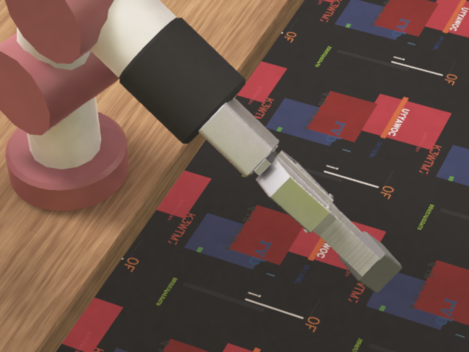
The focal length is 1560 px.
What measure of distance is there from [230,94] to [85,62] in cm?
21.6

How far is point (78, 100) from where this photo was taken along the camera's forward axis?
1387 mm

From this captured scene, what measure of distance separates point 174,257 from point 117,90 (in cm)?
90.0

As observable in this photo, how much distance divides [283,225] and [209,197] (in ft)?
0.451

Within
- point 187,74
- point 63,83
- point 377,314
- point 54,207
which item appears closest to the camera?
point 187,74

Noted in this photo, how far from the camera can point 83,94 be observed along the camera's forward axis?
4.552 feet

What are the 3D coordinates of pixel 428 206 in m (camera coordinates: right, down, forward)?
(0.313, 0.049, 2.517)

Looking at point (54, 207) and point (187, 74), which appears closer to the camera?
point (187, 74)

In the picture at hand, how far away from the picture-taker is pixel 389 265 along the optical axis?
4.024 ft

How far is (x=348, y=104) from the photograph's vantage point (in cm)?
270.4

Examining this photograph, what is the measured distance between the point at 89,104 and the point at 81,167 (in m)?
0.065

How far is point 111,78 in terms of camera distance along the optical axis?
55.49 inches

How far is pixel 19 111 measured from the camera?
1.396 metres

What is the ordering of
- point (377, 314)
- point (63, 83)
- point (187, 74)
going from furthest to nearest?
point (377, 314) > point (63, 83) > point (187, 74)

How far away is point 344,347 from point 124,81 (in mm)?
1165

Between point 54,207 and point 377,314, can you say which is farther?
point 377,314

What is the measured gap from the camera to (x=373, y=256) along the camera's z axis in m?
1.207

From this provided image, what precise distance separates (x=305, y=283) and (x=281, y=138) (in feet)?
1.101

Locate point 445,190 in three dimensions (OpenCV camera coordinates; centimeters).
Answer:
(34.5, 2.3, 254.2)

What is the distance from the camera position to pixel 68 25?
119.1 cm

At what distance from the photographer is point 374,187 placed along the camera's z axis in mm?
2553

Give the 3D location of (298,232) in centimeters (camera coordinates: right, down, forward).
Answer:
(10.2, 9.1, 248.4)
